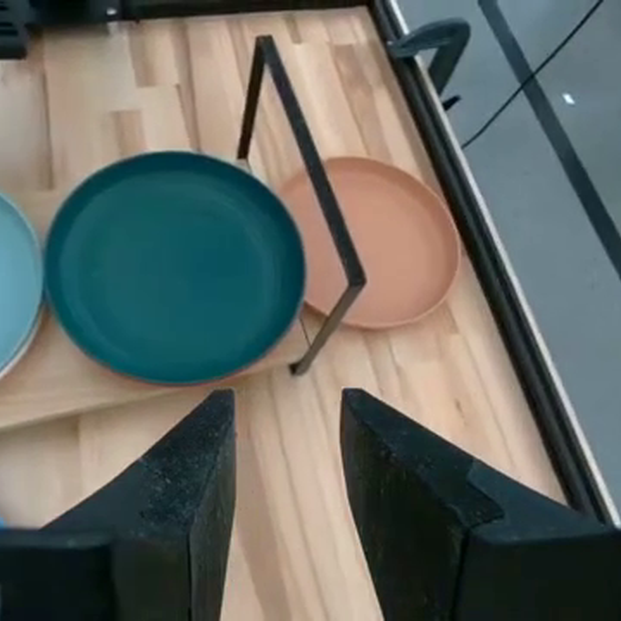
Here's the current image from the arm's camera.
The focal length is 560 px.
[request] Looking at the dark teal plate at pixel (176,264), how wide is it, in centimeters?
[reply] Somewhere near 19cm.
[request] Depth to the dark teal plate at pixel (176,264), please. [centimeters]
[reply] I'd estimate 43cm.
